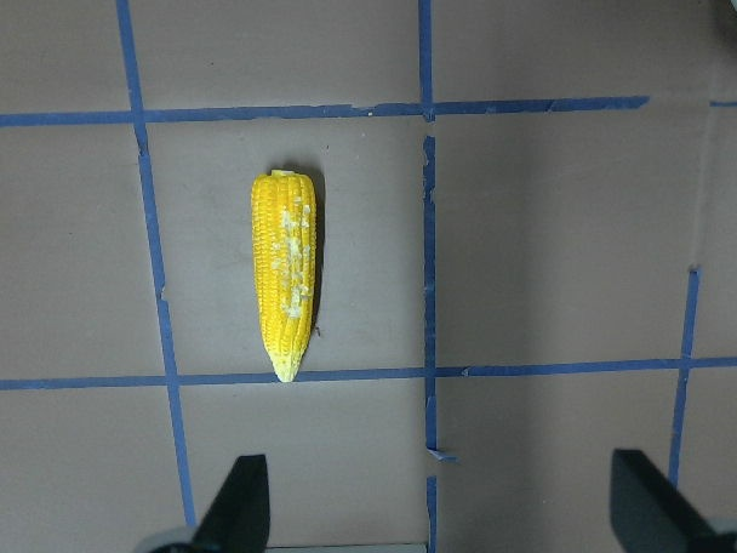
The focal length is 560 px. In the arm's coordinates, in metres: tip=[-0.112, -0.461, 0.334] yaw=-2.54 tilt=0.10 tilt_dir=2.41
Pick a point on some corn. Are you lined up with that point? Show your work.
Corn: at (284, 194)
Spot straight below the gripper: (398, 249)
Gap right in the picture ≈ -0.089 m
Gap up in the picture ≈ 0.054 m
Picture right, in the arm's axes = (cos(yaw), sin(yaw)) = (cos(-2.54), sin(-2.54)) = (-0.824, -0.566)
Picture up, in the arm's axes = (-sin(yaw), cos(yaw)) = (0.566, -0.824)
Move = gap right · picture right + gap up · picture up = -0.089 · (-0.824, -0.566) + 0.054 · (0.566, -0.824) = (0.104, 0.006) m
Goal = tip + move = (-0.112, -0.461) + (0.104, 0.006) = (-0.008, -0.455) m
Length of the move = √(0.104² + 0.006²) = 0.104 m
Lined up (within 0.02 m)? 0.104 ≥ 0.02, so no
